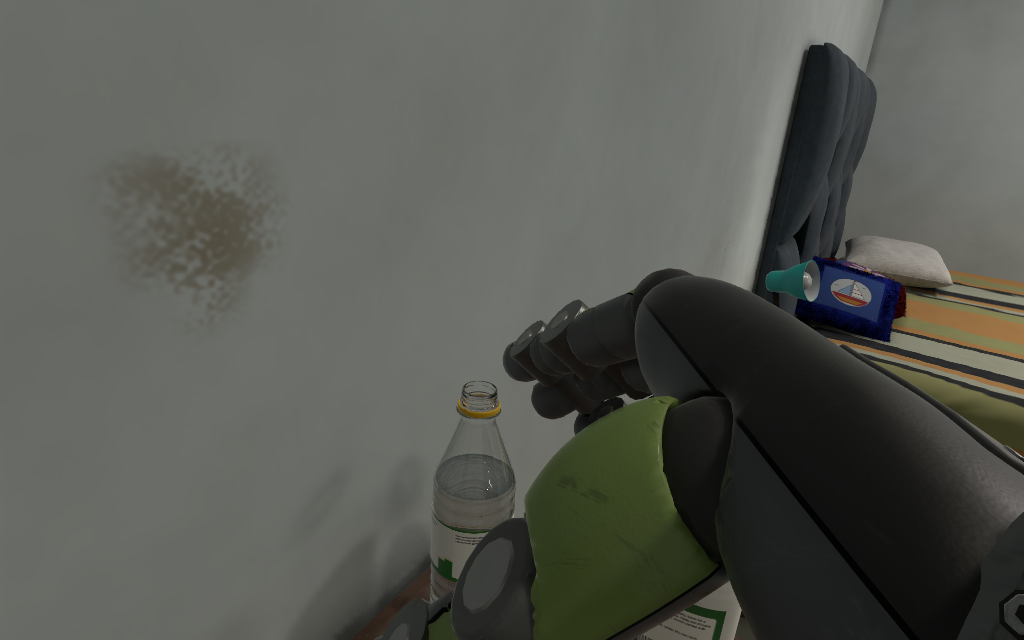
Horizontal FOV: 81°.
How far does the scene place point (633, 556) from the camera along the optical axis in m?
0.085

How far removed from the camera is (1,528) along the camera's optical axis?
0.852ft

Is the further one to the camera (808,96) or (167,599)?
(808,96)

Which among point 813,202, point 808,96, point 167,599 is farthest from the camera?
point 813,202

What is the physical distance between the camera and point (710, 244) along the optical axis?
4.033 feet

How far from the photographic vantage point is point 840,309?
200.2 cm

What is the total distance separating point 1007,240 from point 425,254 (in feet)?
12.460

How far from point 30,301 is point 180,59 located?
4.88 inches

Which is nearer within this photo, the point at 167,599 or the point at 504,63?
the point at 167,599

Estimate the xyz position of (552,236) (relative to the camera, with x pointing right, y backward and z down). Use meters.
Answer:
(0.042, -0.629, -0.087)

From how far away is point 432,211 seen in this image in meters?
0.453

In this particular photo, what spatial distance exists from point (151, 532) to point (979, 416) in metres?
1.970

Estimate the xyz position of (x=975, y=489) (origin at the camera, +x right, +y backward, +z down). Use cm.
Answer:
(4.7, -6.1, 1.7)

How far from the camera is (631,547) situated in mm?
85

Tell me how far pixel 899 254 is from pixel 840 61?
1.388 meters

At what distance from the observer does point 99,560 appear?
30.0 cm

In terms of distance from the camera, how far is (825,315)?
2.007 metres

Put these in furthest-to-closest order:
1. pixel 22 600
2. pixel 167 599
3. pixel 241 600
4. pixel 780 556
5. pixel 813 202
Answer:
pixel 813 202 → pixel 241 600 → pixel 167 599 → pixel 22 600 → pixel 780 556

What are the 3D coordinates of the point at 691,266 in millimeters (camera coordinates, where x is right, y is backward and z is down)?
(342, -1143, -102)

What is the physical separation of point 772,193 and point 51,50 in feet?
5.772

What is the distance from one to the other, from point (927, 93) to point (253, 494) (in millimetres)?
3872

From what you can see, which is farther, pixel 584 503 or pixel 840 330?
pixel 840 330

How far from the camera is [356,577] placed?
48.5 centimetres
